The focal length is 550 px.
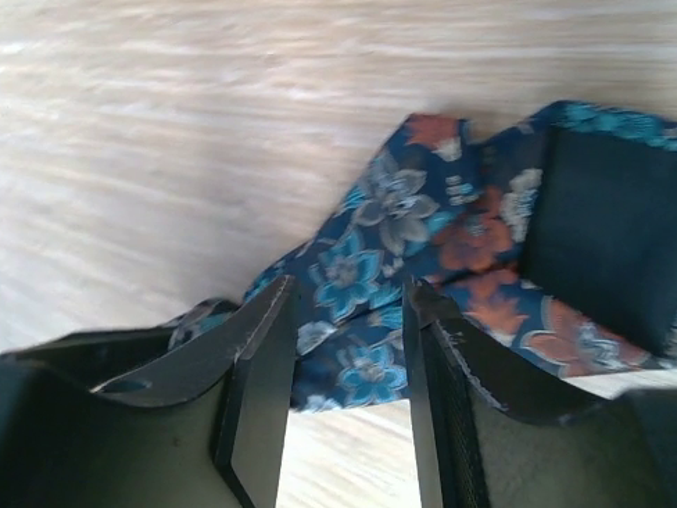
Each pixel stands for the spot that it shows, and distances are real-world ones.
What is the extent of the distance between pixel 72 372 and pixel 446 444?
0.15m

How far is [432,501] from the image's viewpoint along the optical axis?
103 millimetres

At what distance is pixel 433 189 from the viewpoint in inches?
6.58

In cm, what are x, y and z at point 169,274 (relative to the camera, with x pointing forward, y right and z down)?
(29.2, -8.9, 1.0)

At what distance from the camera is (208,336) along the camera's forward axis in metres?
0.10

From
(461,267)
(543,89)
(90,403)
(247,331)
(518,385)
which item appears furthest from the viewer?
(461,267)

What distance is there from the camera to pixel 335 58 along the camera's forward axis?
0.19m

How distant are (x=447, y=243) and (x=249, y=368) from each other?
0.357ft

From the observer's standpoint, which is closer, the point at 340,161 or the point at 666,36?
the point at 666,36

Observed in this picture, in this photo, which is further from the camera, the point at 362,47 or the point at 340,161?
the point at 340,161

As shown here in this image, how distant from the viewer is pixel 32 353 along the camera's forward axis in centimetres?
18.5

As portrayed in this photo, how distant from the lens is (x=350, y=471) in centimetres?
25.4

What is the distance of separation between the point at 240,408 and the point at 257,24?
0.556 ft

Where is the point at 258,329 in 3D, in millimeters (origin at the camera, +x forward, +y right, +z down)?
(102, -15, 14)

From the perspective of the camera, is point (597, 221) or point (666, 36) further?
point (597, 221)

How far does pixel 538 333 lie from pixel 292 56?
130 millimetres

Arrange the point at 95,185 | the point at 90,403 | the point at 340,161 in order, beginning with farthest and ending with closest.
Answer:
the point at 95,185, the point at 340,161, the point at 90,403

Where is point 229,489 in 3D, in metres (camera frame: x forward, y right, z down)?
(0.073, -0.014, 0.031)

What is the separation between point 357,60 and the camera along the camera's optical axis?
183 millimetres

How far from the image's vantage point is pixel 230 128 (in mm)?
230

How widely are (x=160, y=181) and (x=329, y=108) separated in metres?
0.12

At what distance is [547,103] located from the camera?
0.494 ft

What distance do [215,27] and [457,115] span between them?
0.365 ft
